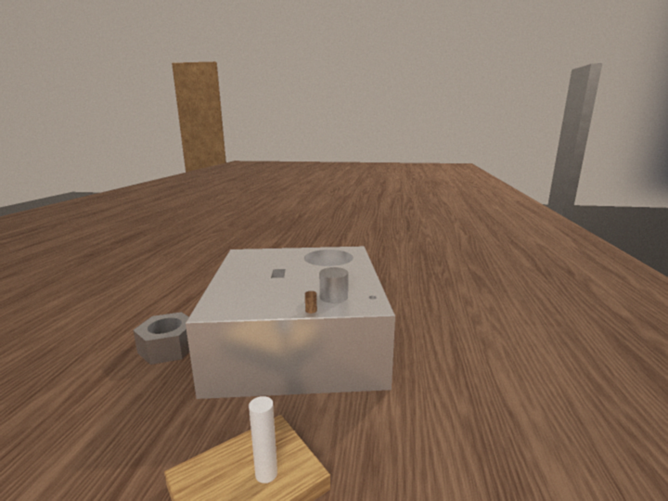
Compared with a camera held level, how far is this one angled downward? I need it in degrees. About 19 deg.
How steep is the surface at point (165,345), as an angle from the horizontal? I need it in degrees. About 90 deg.
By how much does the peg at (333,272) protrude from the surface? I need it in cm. About 2 cm.
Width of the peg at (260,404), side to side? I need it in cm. About 1 cm.
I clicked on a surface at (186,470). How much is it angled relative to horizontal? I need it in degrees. About 0 deg.
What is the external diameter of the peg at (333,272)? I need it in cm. About 2 cm.
